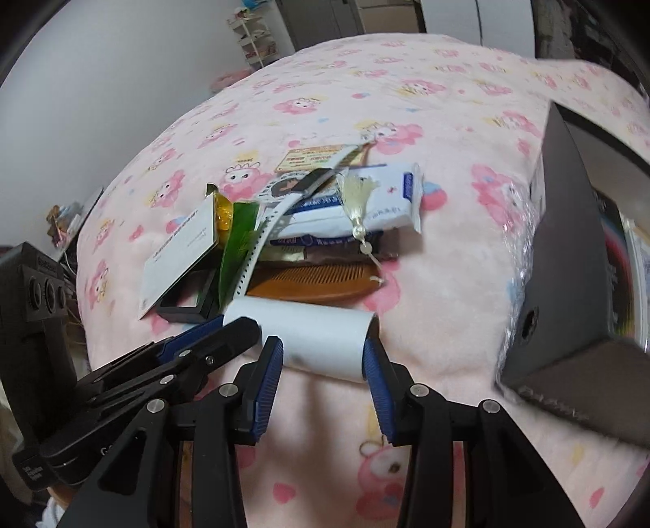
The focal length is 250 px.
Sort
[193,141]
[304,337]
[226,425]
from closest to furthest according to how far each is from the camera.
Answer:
[226,425]
[304,337]
[193,141]

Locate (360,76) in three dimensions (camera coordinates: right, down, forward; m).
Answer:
(0.089, -0.453, 0.423)

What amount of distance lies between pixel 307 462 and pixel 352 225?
165 millimetres

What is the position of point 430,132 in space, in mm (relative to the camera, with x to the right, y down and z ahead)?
(137, -182, 253)

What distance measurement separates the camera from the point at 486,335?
0.14 m

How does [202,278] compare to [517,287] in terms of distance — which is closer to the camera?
[517,287]

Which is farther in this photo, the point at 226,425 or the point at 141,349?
the point at 141,349

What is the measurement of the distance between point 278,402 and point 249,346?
0.05m

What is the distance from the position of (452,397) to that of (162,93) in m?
2.36

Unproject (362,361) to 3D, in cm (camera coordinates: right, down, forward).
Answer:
(2.1, 4.2, 12.0)

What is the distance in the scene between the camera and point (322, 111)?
0.35 m

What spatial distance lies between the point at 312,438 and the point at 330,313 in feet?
0.27

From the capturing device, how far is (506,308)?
0.14 meters

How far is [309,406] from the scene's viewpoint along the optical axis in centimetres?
14.5

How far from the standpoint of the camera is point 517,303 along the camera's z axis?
5.38 inches

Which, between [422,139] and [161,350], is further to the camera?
[422,139]

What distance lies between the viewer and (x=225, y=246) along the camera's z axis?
194mm

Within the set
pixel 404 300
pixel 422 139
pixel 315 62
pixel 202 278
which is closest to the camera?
pixel 404 300

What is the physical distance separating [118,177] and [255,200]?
0.67 meters

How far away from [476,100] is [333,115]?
0.828 ft

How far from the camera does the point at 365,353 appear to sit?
11.5cm

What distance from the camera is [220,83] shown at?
150.7cm

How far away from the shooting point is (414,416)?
67 mm
